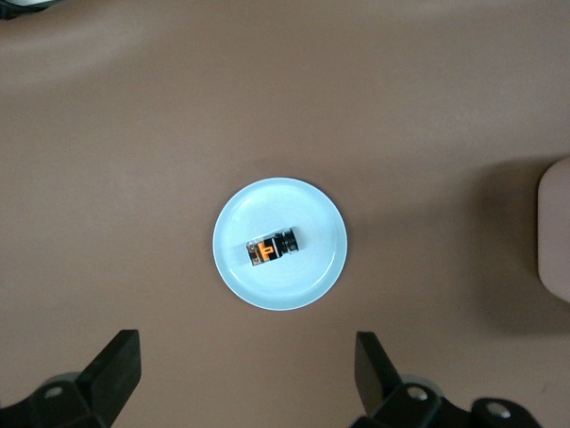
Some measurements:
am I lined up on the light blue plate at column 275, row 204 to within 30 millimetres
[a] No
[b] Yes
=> [a]
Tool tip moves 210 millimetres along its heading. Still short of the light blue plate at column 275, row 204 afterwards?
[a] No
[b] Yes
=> [b]
